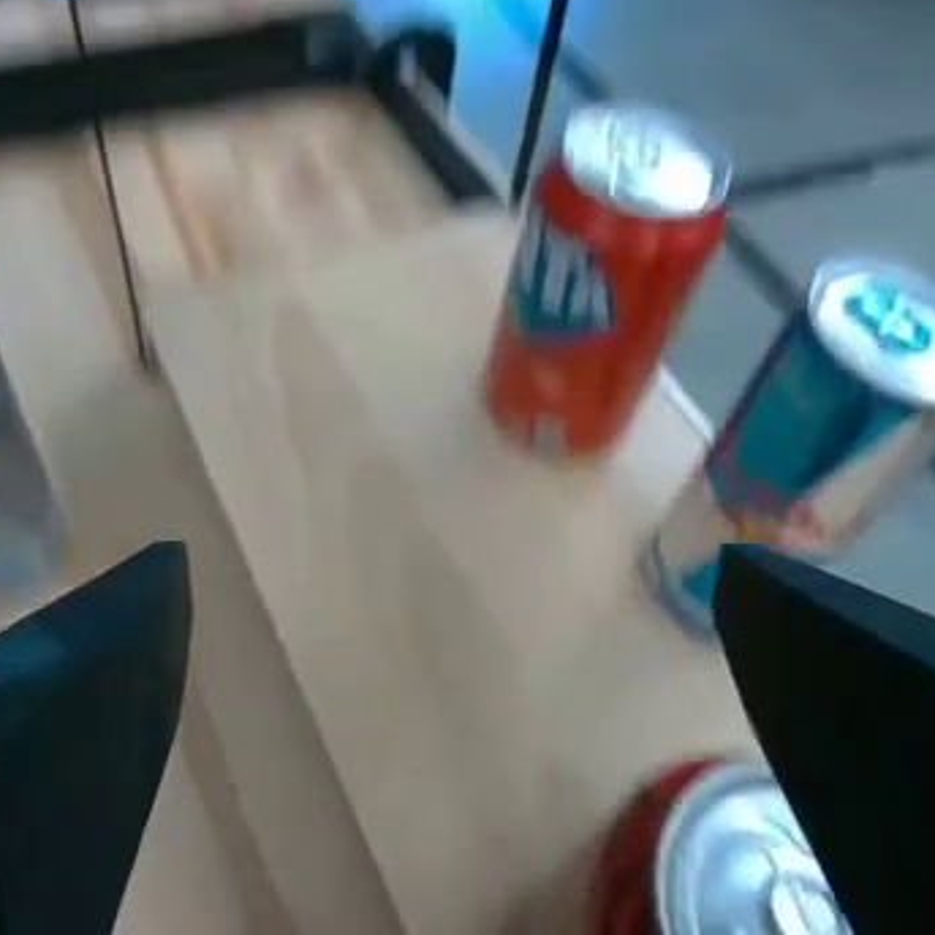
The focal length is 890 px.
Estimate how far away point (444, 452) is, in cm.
35.7
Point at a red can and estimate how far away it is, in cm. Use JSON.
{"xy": [626, 213], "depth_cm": 27.0}
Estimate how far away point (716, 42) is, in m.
2.46
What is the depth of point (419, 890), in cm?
25.8
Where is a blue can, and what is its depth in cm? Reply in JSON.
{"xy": [884, 365], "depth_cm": 21.7}
